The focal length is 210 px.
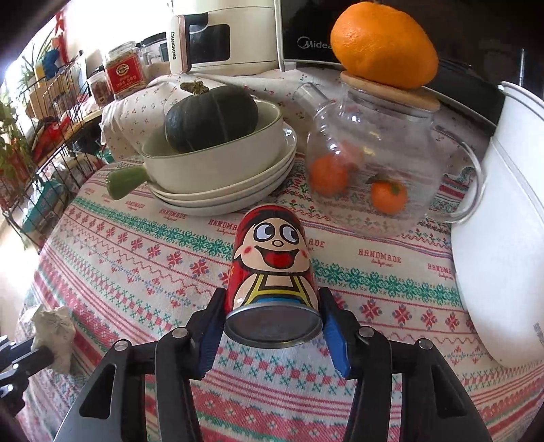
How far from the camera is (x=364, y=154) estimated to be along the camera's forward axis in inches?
6.00

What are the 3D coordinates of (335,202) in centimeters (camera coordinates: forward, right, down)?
(20.0, 6.1, -3.7)

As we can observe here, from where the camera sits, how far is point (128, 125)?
32.2cm

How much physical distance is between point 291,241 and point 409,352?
84 mm

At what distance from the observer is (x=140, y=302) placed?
0.487 feet

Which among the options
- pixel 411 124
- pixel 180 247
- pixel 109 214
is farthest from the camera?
pixel 109 214

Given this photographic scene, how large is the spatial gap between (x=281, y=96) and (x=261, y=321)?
10.88 inches

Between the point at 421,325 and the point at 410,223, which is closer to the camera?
the point at 421,325

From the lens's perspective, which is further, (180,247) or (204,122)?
(180,247)

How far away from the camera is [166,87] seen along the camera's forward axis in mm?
277

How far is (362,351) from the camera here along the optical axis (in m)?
0.068

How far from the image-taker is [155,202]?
222 millimetres

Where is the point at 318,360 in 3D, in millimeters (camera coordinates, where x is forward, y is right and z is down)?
(122, 30, 82)

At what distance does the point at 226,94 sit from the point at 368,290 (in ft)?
0.689

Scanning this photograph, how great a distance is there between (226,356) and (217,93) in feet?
0.723

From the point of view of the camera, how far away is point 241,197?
0.580ft

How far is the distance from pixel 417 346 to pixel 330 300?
51 mm

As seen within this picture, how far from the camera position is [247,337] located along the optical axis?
4.01 inches

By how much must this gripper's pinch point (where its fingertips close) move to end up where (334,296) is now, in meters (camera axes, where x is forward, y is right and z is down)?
(0.018, 0.044, 0.006)

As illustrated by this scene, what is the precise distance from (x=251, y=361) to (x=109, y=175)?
0.207m

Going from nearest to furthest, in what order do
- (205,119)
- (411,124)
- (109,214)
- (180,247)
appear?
(411,124) < (205,119) < (180,247) < (109,214)

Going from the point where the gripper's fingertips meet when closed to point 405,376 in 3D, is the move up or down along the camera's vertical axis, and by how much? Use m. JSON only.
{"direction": "down", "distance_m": 0.019}

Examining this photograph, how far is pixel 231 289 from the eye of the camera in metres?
0.103

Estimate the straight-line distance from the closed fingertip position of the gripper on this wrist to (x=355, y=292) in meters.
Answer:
0.064

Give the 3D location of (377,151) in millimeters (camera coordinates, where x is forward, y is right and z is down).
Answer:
(145, 85, -72)

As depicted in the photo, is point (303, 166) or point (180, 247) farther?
point (303, 166)

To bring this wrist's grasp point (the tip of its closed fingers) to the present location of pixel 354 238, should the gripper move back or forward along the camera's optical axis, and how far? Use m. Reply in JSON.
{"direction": "forward", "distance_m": 0.047}
